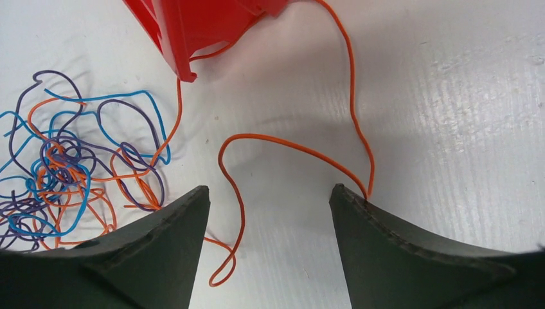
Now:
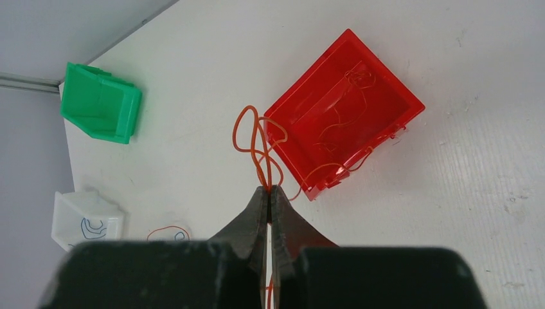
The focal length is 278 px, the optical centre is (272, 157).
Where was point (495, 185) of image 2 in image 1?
out of view
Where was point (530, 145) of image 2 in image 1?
out of view
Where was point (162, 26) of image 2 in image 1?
out of view
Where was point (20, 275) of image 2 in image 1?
out of view
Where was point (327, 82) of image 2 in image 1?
out of view
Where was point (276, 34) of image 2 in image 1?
out of view
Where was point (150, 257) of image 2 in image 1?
on the gripper
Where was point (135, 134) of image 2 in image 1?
out of view
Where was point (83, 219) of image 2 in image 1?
out of view
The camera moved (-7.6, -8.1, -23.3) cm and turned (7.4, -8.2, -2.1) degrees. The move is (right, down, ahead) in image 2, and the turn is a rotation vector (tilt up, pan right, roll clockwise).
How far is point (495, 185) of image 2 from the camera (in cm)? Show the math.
Same point in image 1: out of view, so can't triangulate
Depth by eye ~ 30.6 cm
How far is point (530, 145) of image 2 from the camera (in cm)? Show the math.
Same point in image 1: out of view, so can't triangulate
Depth by eye ~ 29.0 cm
